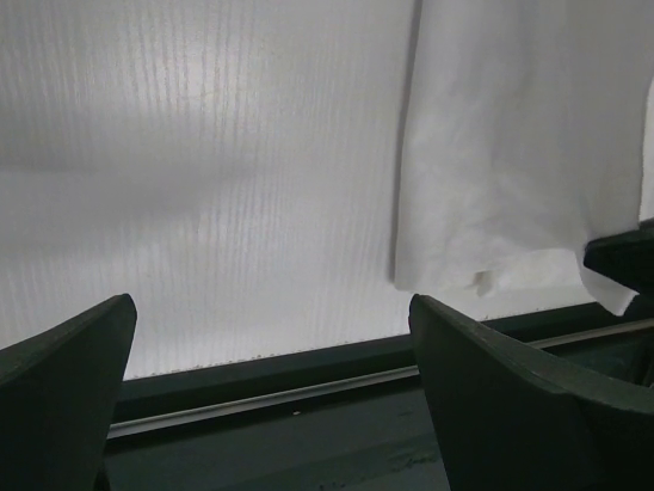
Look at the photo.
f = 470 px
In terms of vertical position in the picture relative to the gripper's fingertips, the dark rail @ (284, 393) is further down.
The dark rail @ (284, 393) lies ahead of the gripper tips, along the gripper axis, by 1.8 cm.
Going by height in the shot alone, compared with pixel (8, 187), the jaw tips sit lower.
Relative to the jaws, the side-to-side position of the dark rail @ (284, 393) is 0.7 cm right.
